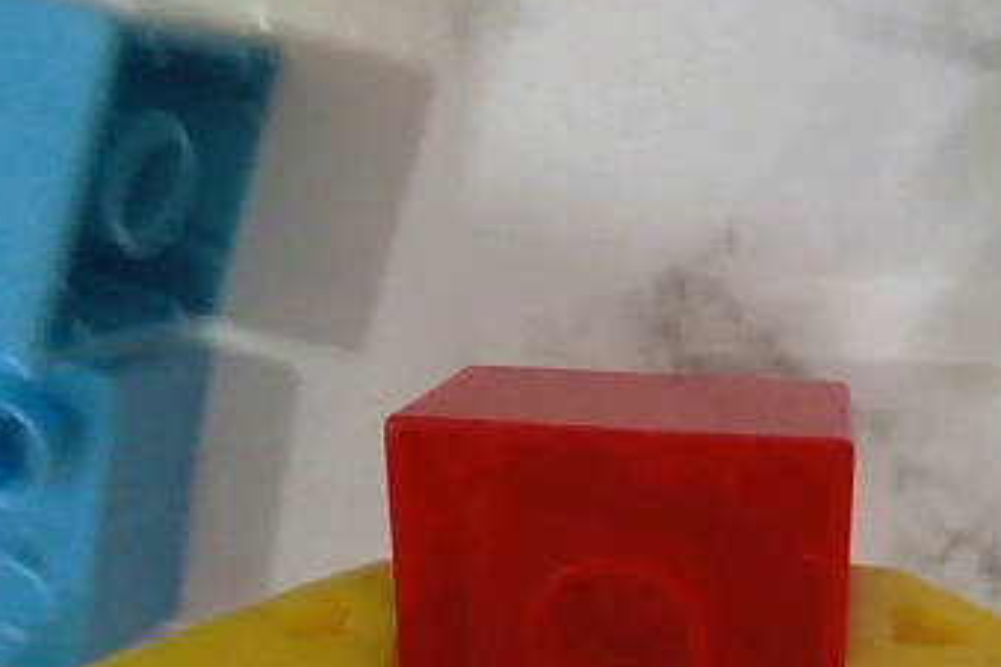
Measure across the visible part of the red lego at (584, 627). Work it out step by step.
Physical size ≈ 2.9 cm
Endpoints: (400, 627), (843, 627)
Size in the image = 843 - 400 = 443 px
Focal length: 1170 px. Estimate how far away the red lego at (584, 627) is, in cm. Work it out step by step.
Distance from the camera = focal length × physical size / size in the image = 1170 × 2.9 / 443 = 7.7 cm
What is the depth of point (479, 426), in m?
0.08
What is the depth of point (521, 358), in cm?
12.2
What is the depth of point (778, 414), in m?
0.08
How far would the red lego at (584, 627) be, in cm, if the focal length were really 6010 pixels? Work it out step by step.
Distance from the camera = focal length × physical size / size in the image = 6010 × 2.9 / 443 = 39.3 cm
